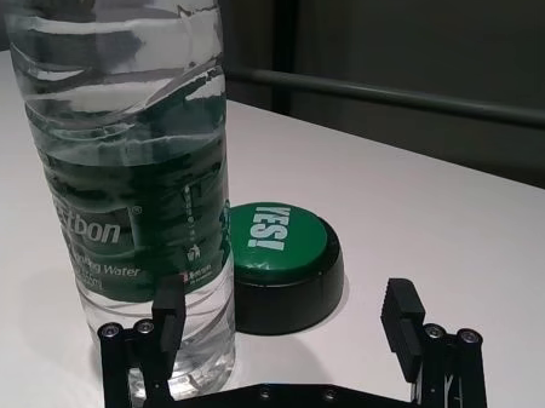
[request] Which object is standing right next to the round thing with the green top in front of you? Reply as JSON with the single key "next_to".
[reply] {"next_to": "plastic water bottle"}
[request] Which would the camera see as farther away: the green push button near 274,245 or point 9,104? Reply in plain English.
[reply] That's point 9,104.
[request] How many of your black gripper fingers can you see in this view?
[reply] I can see two gripper fingers.
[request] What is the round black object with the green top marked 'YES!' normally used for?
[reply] Being pressed as a button
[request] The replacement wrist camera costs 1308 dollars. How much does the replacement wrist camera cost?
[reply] The replacement wrist camera costs 1308 dollars.
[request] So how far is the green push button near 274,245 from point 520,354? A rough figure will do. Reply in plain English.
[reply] About 13 cm, straight-line.
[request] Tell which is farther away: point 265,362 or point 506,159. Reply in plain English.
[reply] Point 506,159 is further away.
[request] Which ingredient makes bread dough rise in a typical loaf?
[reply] Yeast
